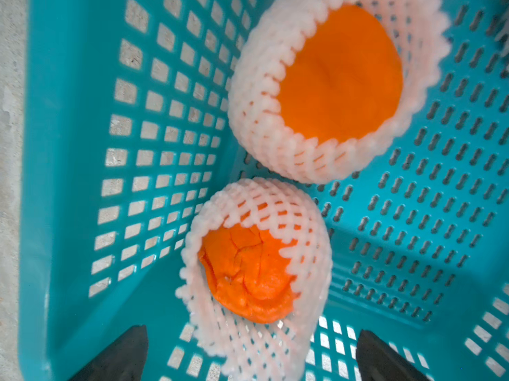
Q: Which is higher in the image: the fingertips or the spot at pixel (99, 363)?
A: the fingertips
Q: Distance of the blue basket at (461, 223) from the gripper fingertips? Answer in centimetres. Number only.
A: 15.2
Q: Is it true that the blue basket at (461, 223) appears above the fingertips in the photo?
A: yes
